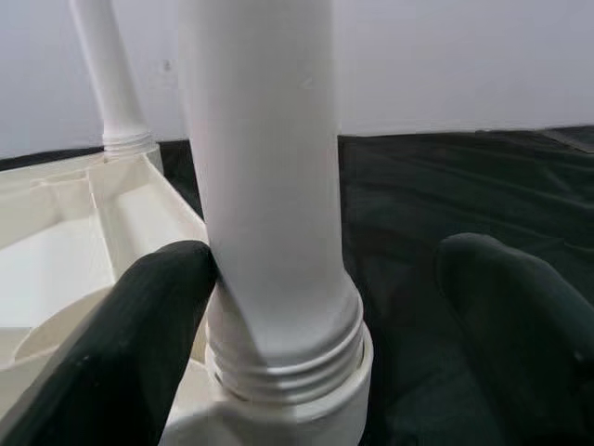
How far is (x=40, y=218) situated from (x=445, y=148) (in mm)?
448

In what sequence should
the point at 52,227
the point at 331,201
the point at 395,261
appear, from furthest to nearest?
the point at 52,227
the point at 395,261
the point at 331,201

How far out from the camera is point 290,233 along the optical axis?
3.40 inches

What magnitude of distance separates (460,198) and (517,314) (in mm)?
281

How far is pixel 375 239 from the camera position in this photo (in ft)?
0.863

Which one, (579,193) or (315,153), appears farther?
(579,193)

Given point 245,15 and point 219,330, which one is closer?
point 245,15

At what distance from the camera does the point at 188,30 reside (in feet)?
0.243

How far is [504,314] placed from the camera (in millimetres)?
72

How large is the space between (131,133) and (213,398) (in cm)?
32.0

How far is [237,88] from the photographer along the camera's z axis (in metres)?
0.074

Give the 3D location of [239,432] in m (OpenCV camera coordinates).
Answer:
(-0.014, 0.054, 0.096)

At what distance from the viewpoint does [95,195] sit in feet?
1.033

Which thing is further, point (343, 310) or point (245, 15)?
point (343, 310)

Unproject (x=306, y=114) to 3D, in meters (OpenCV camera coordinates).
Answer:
(0.002, -0.022, 0.078)

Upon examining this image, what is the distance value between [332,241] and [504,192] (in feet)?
0.977

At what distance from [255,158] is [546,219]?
0.283 meters

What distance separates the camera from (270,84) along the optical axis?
7.4 cm

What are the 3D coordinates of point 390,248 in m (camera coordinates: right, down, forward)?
(0.063, 0.019, 0.248)

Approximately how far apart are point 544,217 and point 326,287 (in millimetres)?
262

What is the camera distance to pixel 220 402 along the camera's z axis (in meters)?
0.100

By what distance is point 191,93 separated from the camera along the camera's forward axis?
3.17 inches

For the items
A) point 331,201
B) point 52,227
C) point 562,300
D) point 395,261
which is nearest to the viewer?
point 562,300
